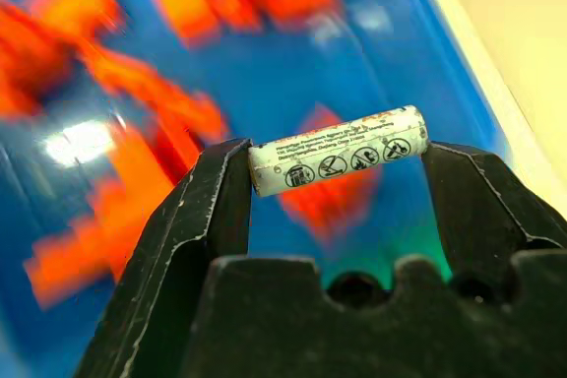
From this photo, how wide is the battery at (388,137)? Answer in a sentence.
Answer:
It measures about 1.3 cm.
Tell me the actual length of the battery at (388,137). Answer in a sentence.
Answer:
It comes to about 4.7 cm.
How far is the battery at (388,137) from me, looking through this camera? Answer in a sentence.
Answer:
The battery at (388,137) sits about 10.1 cm away.
